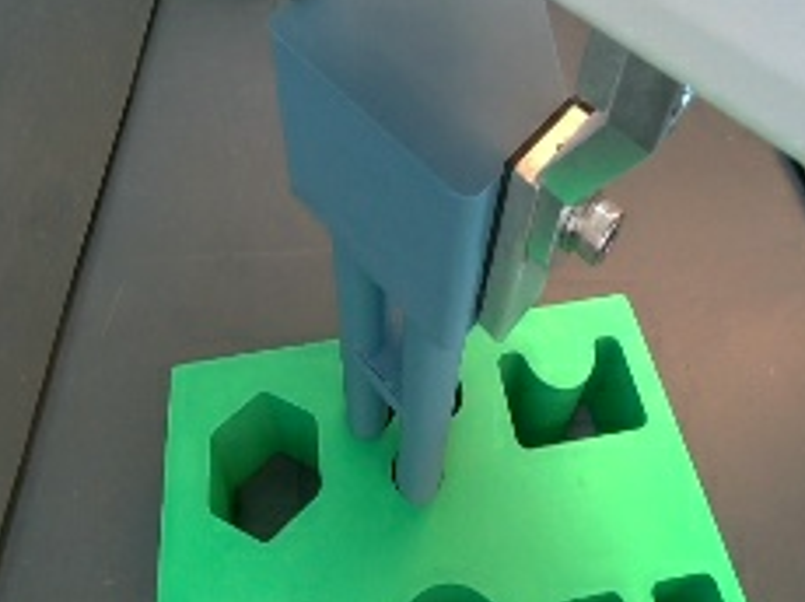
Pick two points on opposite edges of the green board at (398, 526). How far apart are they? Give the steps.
True size ≈ 23.0 cm
Edges: (166, 526), (715, 526)
Apparent size = 715 - 166 = 549 px
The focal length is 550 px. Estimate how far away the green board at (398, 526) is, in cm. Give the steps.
Depth = focal length · true size / apparent size = 550 · 23.0 / 549 = 23.0 cm
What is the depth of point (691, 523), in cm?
22.7
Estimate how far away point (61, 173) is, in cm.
35.7
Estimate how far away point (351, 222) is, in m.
0.16
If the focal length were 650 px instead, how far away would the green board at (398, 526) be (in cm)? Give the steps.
Depth = focal length · true size / apparent size = 650 · 23.0 / 549 = 27.2 cm
